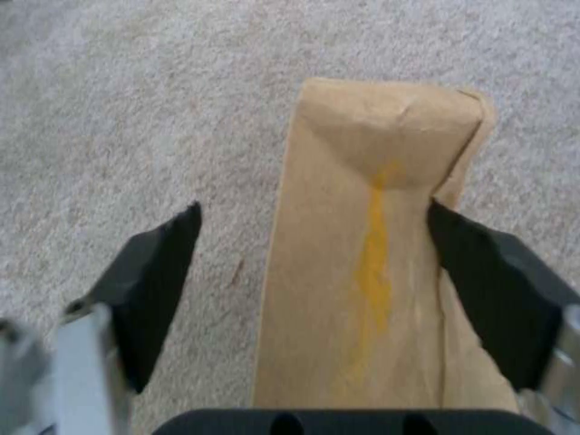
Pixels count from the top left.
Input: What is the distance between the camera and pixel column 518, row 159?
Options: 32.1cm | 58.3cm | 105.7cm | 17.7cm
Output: 17.7cm
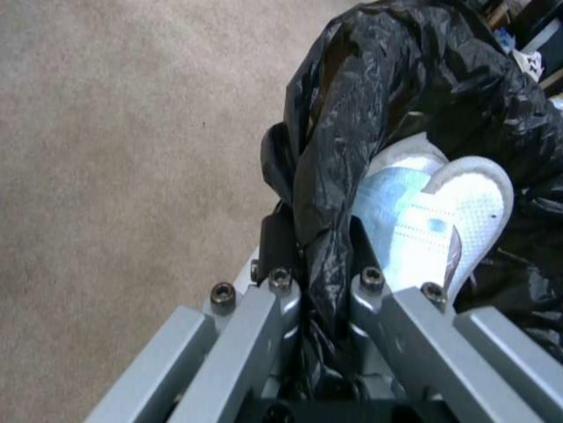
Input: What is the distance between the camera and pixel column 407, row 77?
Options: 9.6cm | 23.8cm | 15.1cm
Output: 15.1cm
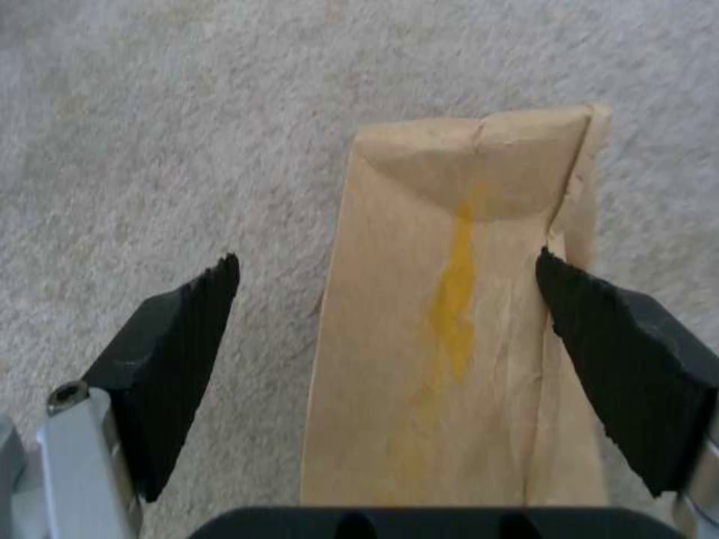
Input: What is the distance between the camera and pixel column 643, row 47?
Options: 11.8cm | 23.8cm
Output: 23.8cm
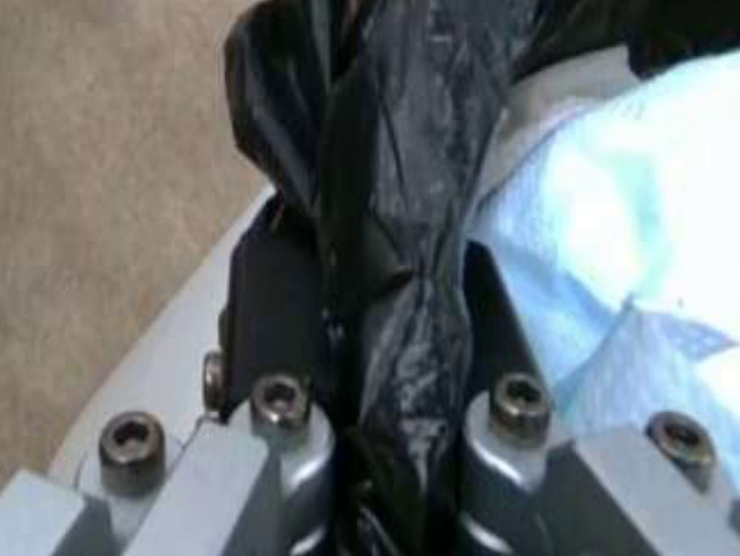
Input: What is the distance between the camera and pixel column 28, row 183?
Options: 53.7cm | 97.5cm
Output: 53.7cm
